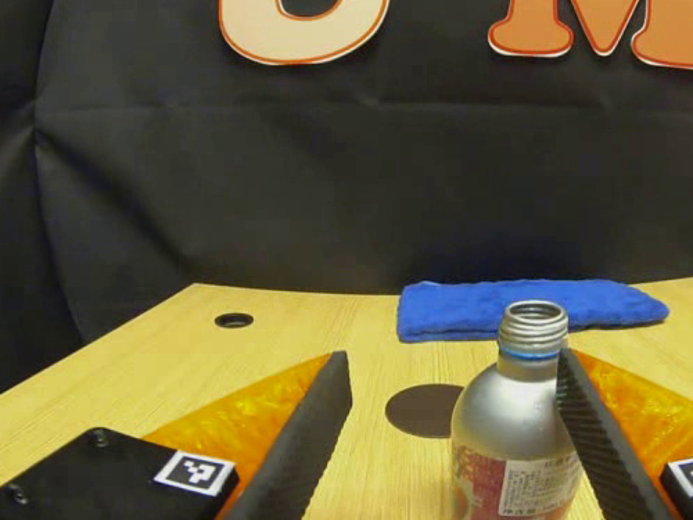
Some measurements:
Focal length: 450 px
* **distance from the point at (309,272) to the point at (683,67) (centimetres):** 65.5
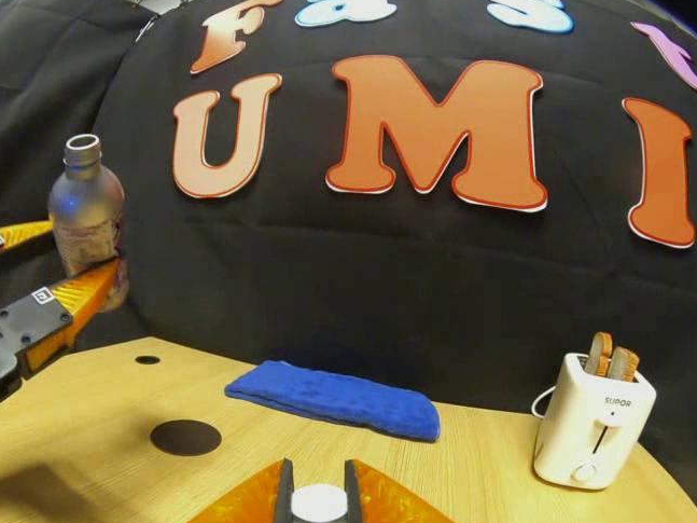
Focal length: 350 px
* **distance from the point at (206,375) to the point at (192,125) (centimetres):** 64.2
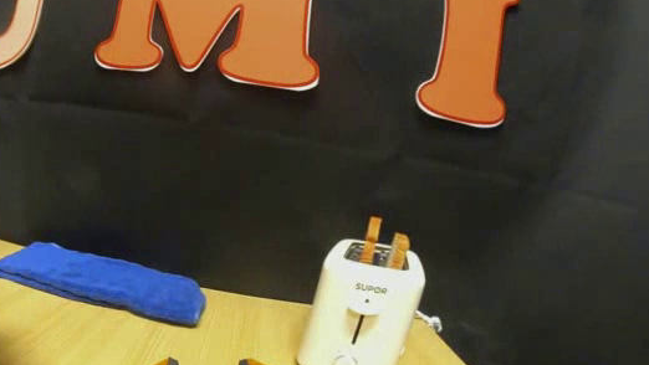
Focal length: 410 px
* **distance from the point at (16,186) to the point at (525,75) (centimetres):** 92.8
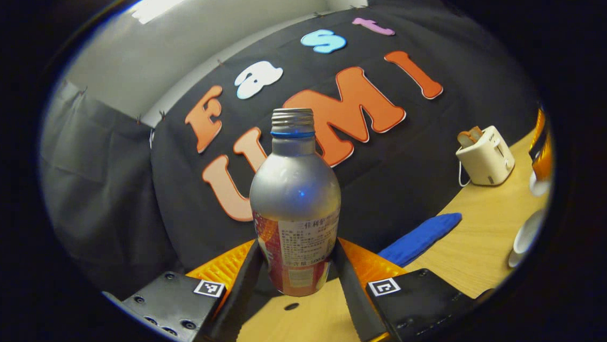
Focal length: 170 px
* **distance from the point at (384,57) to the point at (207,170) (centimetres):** 93.0
